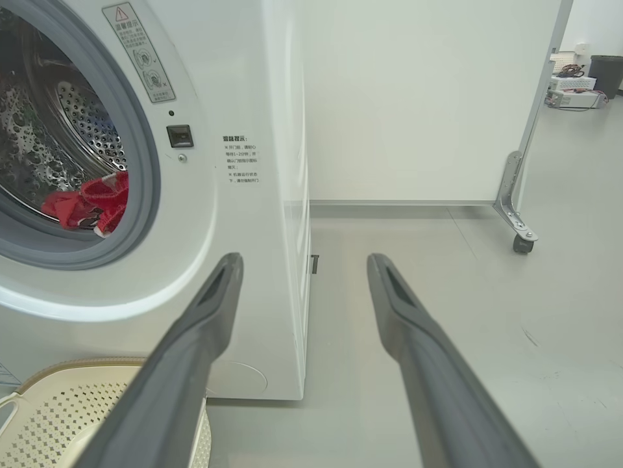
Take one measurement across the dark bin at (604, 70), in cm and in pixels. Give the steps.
Actual size ≈ 23.8 cm
Edge pixels: (590, 64), (622, 79)
Size in the image = √((622 − 590)² + (79 − 64)²) = 35 px
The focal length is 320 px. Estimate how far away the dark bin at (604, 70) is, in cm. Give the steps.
Depth = focal length × actual size ÷ size in the image = 320 × 23.8 ÷ 35 = 217.6 cm
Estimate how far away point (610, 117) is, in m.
1.693
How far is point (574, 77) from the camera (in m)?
2.076
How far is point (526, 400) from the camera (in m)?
0.497
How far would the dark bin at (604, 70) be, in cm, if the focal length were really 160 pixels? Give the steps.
Depth = focal length × actual size ÷ size in the image = 160 × 23.8 ÷ 35 = 108.8 cm
